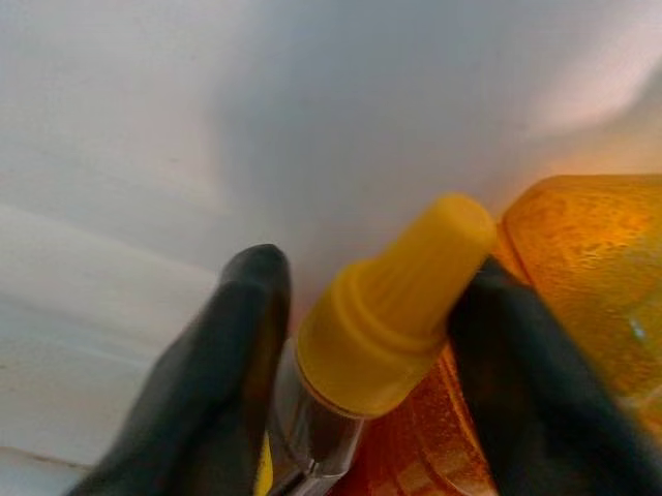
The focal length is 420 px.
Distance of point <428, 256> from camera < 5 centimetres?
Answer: Nope.
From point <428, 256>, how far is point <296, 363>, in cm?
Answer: ~3.9 centimetres.
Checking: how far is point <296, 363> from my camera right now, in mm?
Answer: ~91 millimetres.
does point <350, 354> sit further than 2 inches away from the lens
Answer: Yep.
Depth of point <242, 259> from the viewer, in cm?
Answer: ~8.5 centimetres.
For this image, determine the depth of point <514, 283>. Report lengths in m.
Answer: ~0.071 metres.
